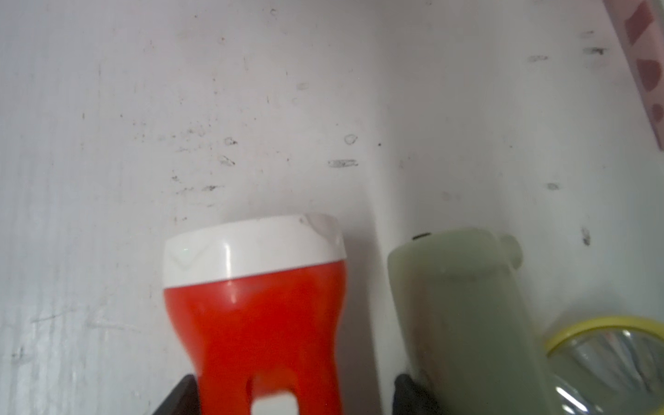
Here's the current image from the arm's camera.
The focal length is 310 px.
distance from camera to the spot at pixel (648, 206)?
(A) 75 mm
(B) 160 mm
B
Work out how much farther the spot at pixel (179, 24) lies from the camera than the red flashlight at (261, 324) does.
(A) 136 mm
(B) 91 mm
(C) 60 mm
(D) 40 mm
C
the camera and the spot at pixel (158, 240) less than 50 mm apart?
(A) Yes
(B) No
B
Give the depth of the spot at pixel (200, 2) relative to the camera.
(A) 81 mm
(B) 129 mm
B
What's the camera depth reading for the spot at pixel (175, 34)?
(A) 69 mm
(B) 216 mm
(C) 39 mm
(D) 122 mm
D
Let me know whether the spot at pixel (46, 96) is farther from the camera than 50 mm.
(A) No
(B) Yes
B
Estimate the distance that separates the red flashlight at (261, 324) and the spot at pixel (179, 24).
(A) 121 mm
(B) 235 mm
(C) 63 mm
A
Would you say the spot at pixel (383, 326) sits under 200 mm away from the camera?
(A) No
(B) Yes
B
